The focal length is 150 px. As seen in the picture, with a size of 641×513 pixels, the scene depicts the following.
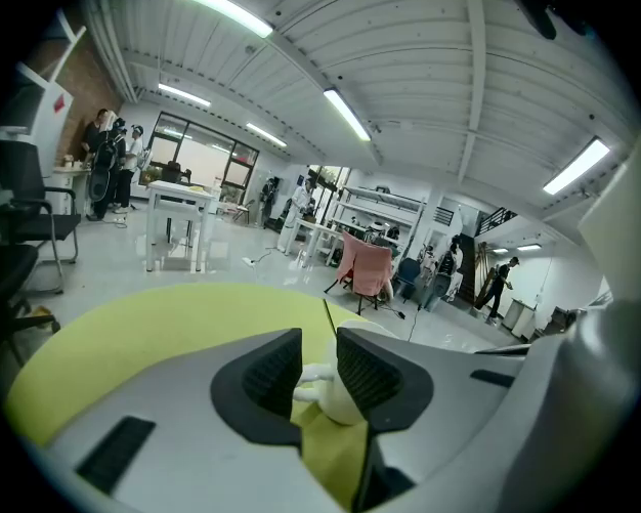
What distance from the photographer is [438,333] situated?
1972 mm

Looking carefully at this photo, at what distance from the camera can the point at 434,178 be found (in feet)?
9.76

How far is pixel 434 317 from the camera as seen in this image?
251.0 centimetres

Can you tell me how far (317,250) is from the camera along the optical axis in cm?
437.4

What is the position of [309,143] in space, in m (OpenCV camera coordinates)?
(-0.336, -3.493, 4.176)

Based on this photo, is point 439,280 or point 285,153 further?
point 285,153

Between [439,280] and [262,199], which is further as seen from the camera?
[262,199]

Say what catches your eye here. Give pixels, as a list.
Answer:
- small cup handle (307, 378)

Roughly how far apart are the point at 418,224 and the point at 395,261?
3.587 feet

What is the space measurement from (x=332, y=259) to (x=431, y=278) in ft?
7.58

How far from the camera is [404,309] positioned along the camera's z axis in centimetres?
250.3

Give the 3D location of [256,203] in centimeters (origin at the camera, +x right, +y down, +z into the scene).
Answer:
(-207.7, -172.5, 468.6)

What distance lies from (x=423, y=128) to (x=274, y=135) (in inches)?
146.04

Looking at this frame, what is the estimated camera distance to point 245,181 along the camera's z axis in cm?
444.7

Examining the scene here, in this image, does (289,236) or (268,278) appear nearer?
(268,278)

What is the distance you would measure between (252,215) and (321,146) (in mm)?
3119

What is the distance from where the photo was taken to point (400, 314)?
2217 mm

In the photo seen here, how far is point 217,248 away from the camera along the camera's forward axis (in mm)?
2256
